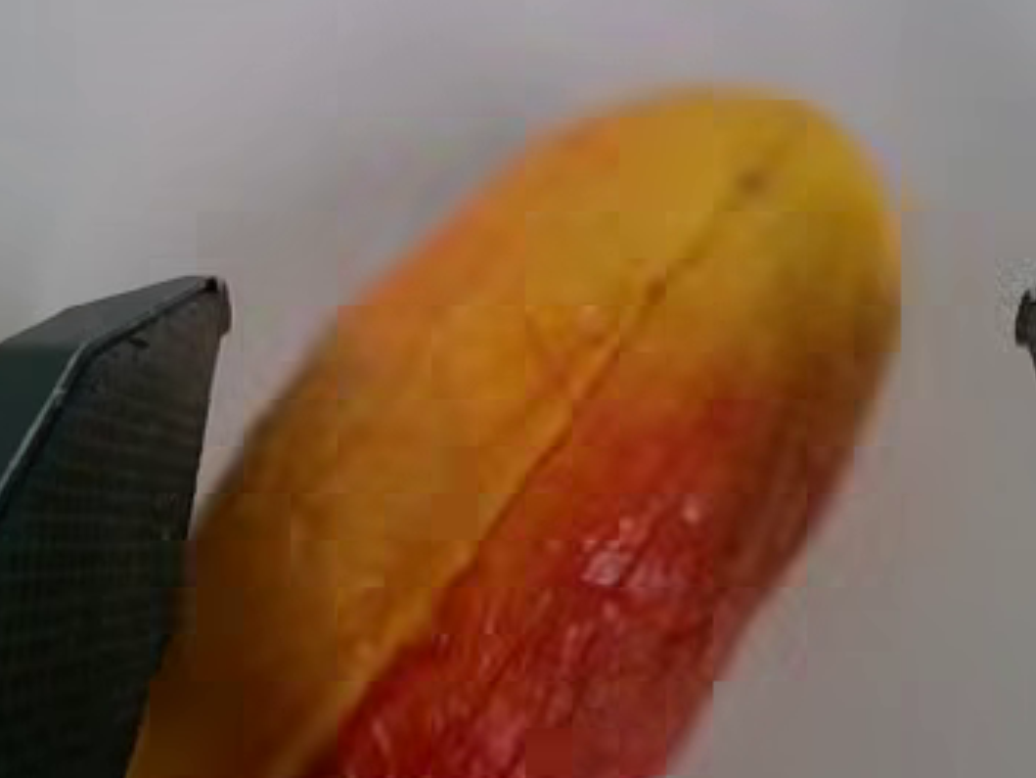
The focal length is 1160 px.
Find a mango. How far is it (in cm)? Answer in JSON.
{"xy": [488, 553], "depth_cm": 8.0}
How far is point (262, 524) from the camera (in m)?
0.08
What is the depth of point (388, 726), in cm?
7.5
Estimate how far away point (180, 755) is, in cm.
7.7
